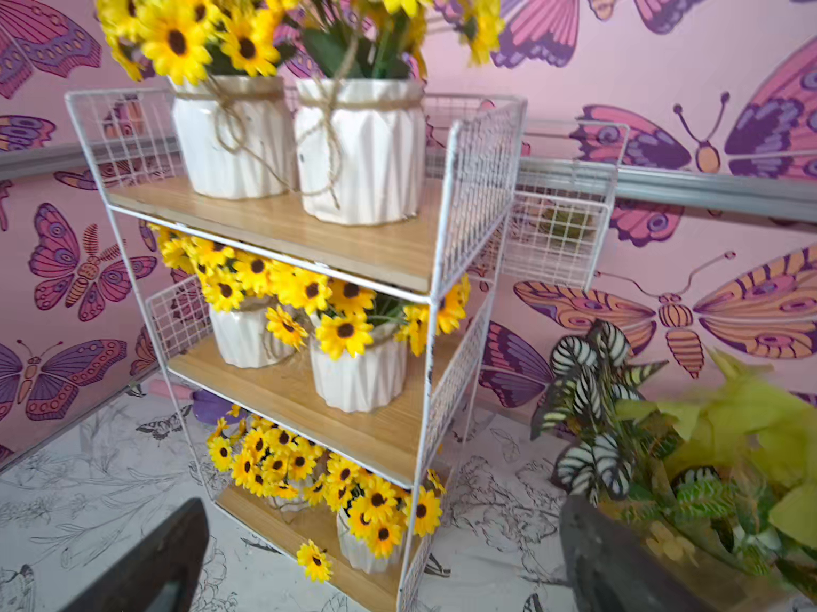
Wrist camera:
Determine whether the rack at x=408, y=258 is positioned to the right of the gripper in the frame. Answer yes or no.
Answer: yes
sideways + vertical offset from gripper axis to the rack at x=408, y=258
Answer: 1.2 centimeters right and 2.4 centimeters up
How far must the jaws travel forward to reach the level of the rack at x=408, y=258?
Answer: 13.0 centimeters
